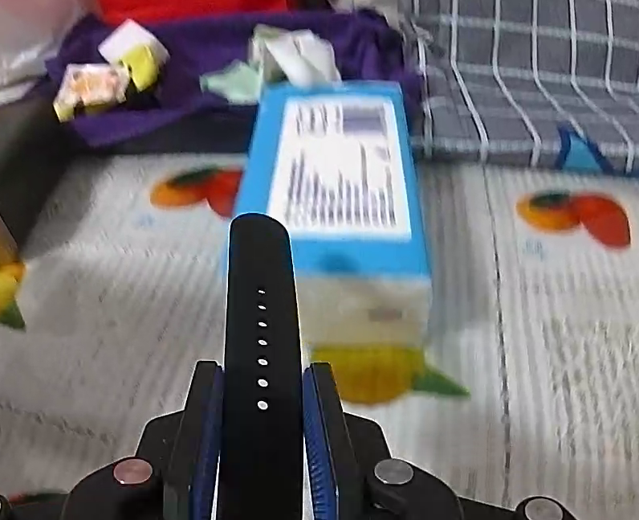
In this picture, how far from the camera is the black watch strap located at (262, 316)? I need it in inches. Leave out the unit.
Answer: 5.2
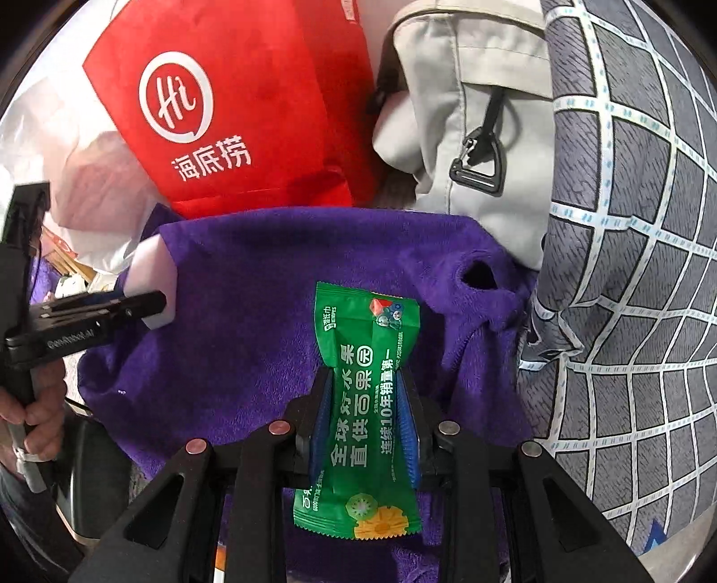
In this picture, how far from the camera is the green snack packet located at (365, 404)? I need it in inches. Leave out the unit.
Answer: 4.1
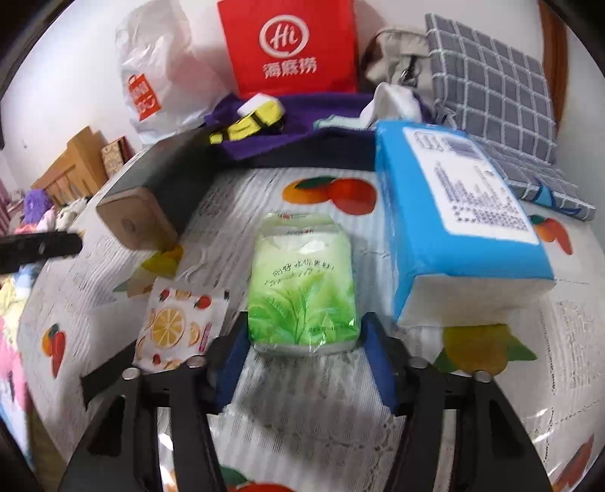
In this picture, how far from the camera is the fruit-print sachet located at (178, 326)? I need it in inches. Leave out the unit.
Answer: 4.8
